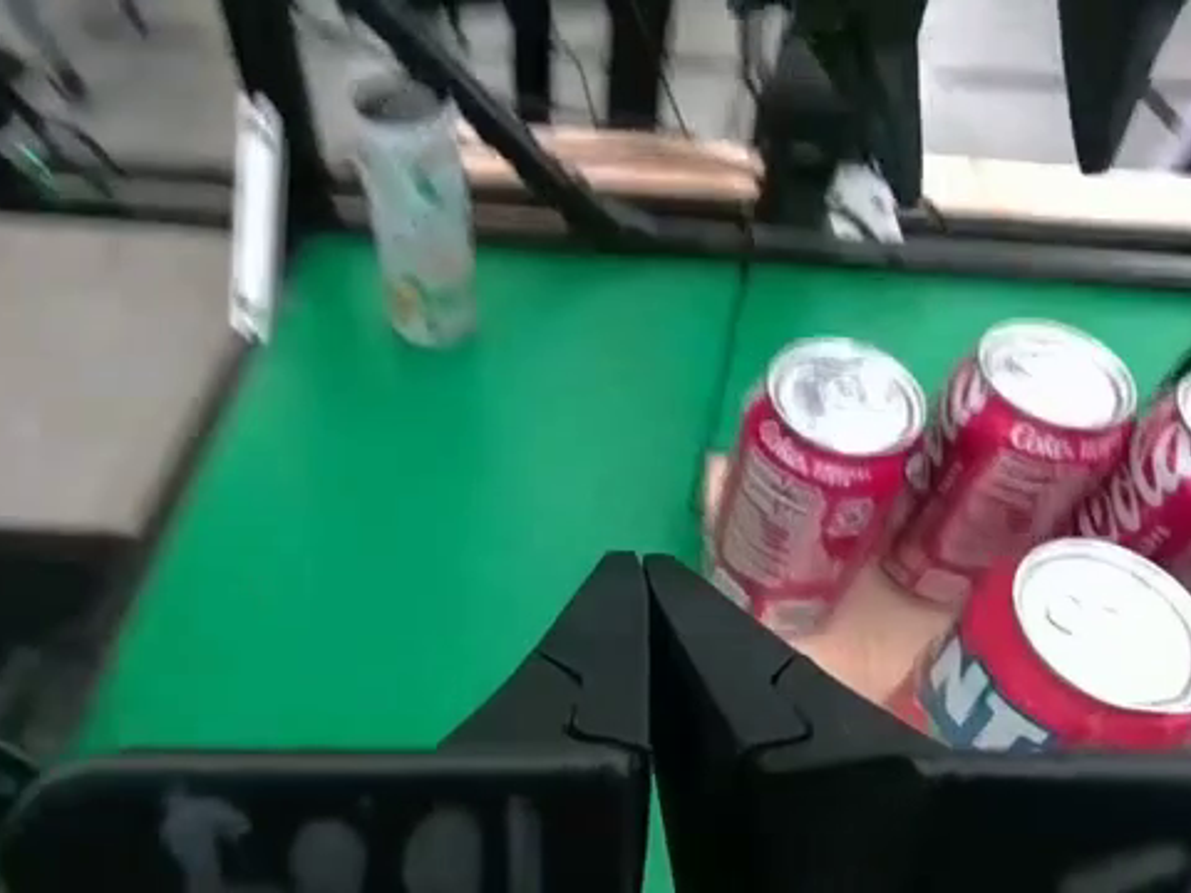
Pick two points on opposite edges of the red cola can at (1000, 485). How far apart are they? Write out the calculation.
Actual size ≈ 12.4 cm
Endpoints: (943, 601), (1077, 333)
Size in pixels = sqrt((1077 - 943)^2 + (601 - 333)^2) = 300 px
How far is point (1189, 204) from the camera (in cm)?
64.0
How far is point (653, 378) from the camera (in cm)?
52.1
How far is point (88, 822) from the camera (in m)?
0.034
